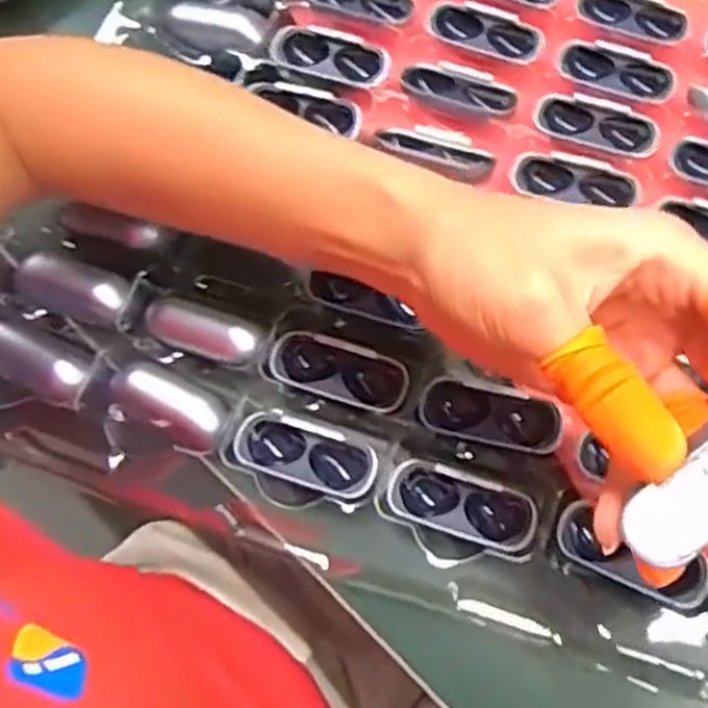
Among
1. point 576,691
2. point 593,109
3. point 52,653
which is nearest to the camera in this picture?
point 52,653

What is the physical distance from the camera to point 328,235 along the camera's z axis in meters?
0.277

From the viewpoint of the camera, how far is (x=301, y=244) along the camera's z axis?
29.5 cm

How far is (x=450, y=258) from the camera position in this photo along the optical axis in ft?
0.754

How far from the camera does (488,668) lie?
0.626m

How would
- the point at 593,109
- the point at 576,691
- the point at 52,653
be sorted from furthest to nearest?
the point at 576,691 → the point at 593,109 → the point at 52,653

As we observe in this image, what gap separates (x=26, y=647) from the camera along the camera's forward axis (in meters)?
0.264

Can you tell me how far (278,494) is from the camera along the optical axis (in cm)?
35.2

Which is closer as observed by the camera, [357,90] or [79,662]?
[79,662]

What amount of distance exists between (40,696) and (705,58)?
1.236ft

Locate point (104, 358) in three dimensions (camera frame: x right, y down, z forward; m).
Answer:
(-0.106, 0.000, 0.398)

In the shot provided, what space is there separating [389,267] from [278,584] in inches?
14.02

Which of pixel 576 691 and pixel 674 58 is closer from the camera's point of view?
pixel 674 58

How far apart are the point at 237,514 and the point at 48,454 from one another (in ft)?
0.280

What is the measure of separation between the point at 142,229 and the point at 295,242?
141 mm

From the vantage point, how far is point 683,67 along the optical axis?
1.263 ft

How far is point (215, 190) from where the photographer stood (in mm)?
300

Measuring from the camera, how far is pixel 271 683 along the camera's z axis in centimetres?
43.4

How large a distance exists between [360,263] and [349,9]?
210 millimetres

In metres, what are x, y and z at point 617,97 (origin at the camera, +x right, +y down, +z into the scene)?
(0.132, -0.129, 0.384)

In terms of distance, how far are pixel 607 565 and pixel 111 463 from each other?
0.213 meters

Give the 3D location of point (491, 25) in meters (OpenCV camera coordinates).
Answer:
(0.072, -0.171, 0.409)

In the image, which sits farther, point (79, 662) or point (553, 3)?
point (553, 3)
